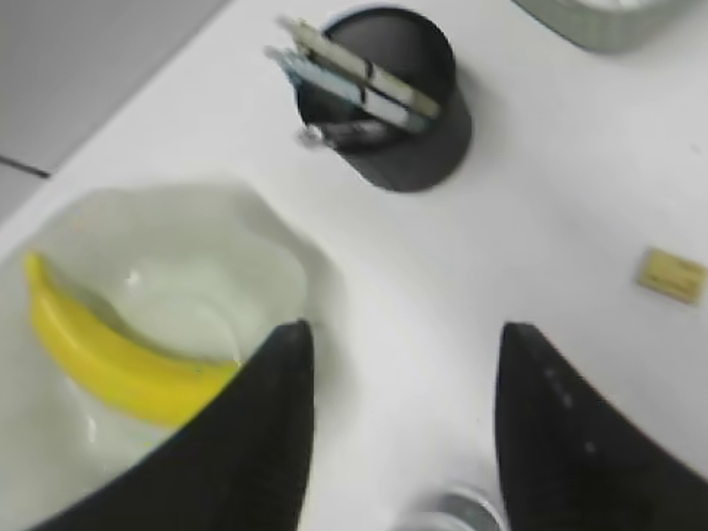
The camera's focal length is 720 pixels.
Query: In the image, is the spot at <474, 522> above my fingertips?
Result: no
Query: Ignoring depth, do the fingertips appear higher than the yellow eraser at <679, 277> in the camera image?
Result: no
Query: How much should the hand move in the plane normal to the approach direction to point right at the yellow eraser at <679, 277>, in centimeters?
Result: 15.6 to the right, 11.5 down
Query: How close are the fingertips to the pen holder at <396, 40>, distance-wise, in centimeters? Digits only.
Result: 27.4
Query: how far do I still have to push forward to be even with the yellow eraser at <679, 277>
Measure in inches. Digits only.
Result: 9.9
